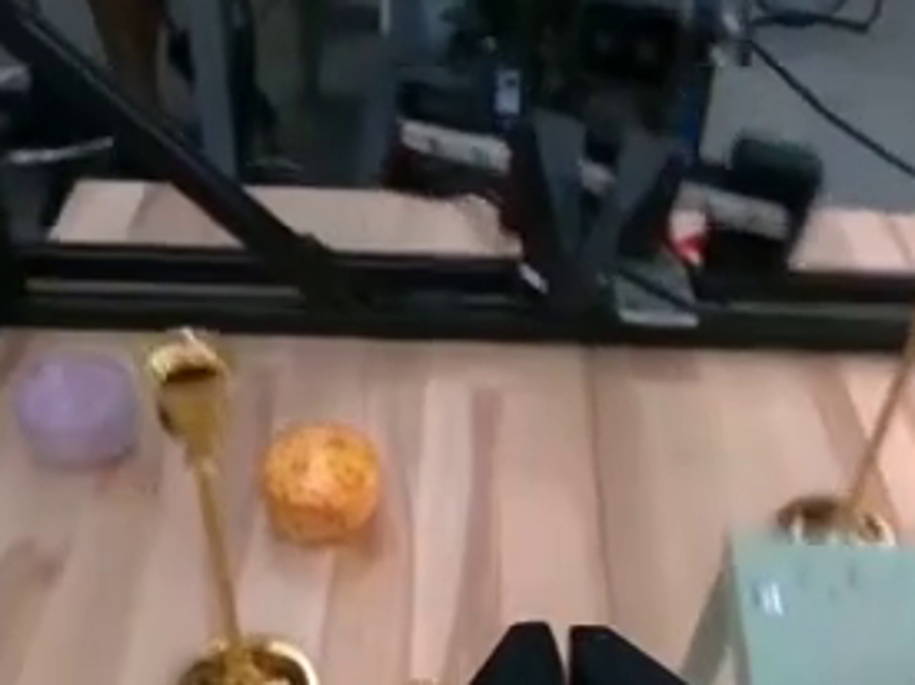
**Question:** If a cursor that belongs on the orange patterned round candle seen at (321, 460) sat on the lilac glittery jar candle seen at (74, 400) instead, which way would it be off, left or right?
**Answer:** Left

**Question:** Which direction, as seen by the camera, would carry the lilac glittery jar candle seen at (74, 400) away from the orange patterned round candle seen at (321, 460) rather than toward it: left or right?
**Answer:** Left

